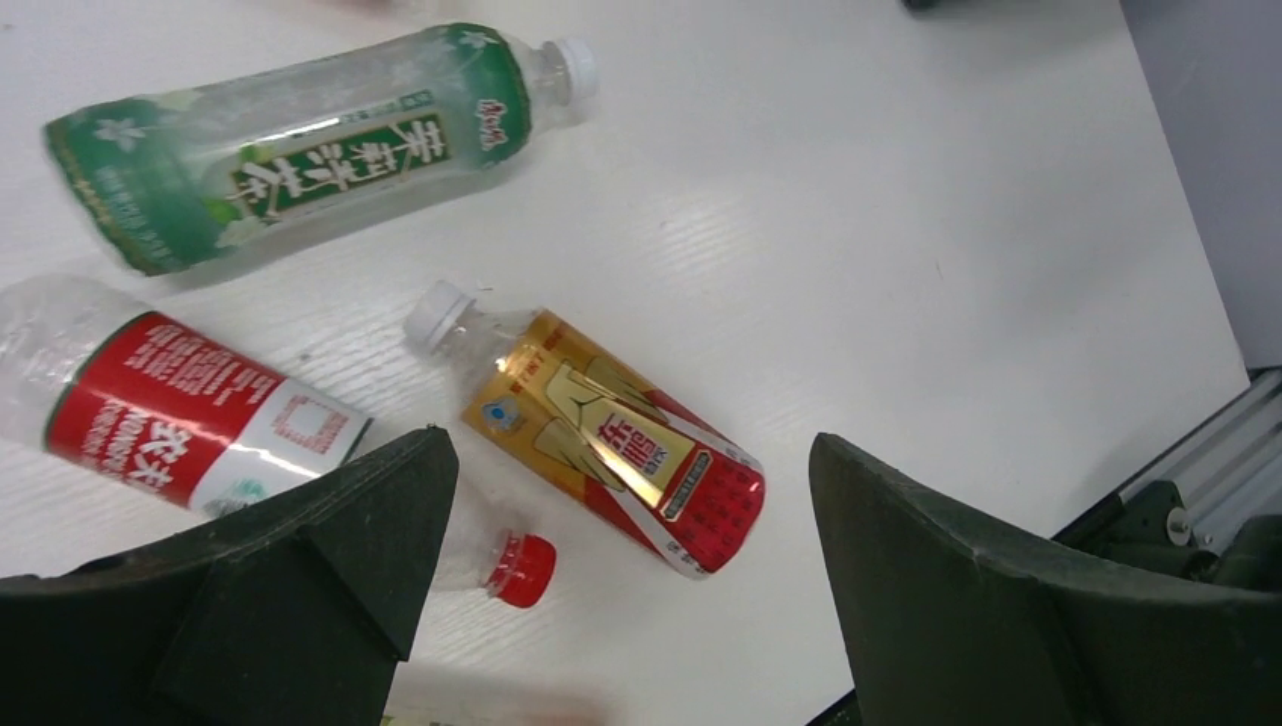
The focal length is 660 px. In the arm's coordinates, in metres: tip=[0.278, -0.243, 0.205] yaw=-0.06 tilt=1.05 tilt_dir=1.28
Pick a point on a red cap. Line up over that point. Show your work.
Red cap: pixel (526, 563)
Where the gripper would land: (518, 444)
Gap right in the image ≈ 0.007 m
Gap up in the image ≈ -0.053 m
Image right, in the arm's axes = (cos(yaw), sin(yaw)) = (cos(-0.06), sin(-0.06)) = (0.998, -0.060)
Image up, in the arm's axes = (-sin(yaw), cos(yaw)) = (0.060, 0.998)
Move = gap right × image right + gap up × image up = 0.007 × (0.998, -0.060) + (-0.053) × (0.060, 0.998) = (0.004, -0.053) m
Target = tip + move = (0.278, -0.243) + (0.004, -0.053) = (0.282, -0.296) m
Distance to move = √(0.004² + (-0.053)²) = 0.053 m
Already lined up (within 0.02 m)? 0.053 ≥ 0.02, so no
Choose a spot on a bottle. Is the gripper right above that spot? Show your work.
Bottle: pixel (201, 165)
Where the gripper would land: (518, 444)
Gap right in the image ≈ -0.122 m
Gap up in the image ≈ 0.101 m
Image right, in the arm's axes = (cos(yaw), sin(yaw)) = (cos(-0.06), sin(-0.06)) = (0.998, -0.060)
Image up, in the arm's axes = (-sin(yaw), cos(yaw)) = (0.060, 0.998)
Move = gap right × image right + gap up × image up = -0.122 × (0.998, -0.060) + 0.101 × (0.060, 0.998) = (-0.116, 0.108) m
Target = tip + move = (0.278, -0.243) + (-0.116, 0.108) = (0.162, -0.135) m
Distance to move = √((-0.116)² + 0.108²) = 0.158 m
Lined up (within 0.02 m)? 0.158 ≥ 0.02, so no
